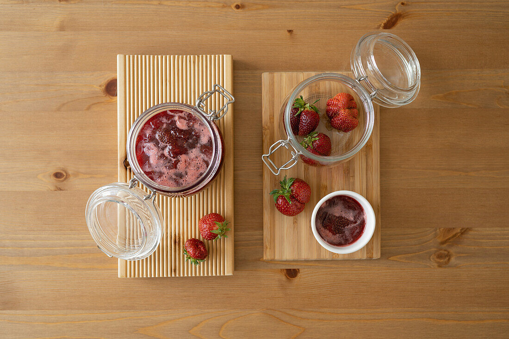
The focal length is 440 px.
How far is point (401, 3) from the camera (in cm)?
59.4
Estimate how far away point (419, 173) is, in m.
0.592
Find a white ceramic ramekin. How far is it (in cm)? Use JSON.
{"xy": [366, 228], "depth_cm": 54.9}
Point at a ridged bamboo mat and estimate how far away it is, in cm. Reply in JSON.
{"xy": [186, 211], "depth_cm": 56.5}
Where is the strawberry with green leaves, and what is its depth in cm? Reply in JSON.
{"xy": [291, 196], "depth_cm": 55.1}
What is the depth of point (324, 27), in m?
0.590
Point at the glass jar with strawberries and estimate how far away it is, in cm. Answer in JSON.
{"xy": [160, 170], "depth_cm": 48.9}
